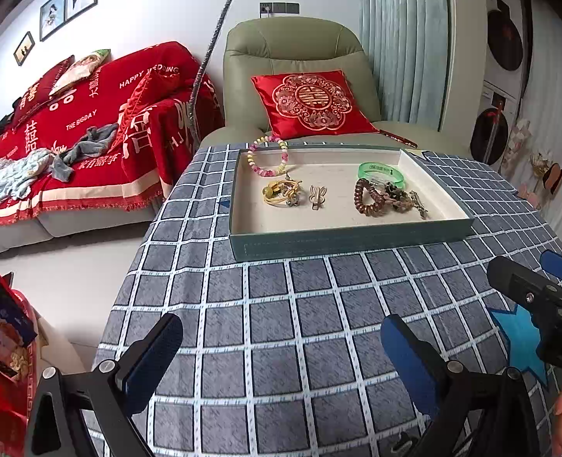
Operator: the depth at the spot at [148, 387]?
A: 6.5 centimeters
B: 4.6 centimeters
Robot: A
Operator: the depth at the spot at [215, 80]?
A: 128.7 centimeters
B: 73.2 centimeters
Robot: A
Operator: the depth at the spot at [139, 163]?
A: 33.7 centimeters
B: 73.2 centimeters
C: 15.6 centimeters
Robot: B
Operator: the depth at the spot at [282, 47]?
A: 172.6 centimeters
B: 91.7 centimeters
Robot: B
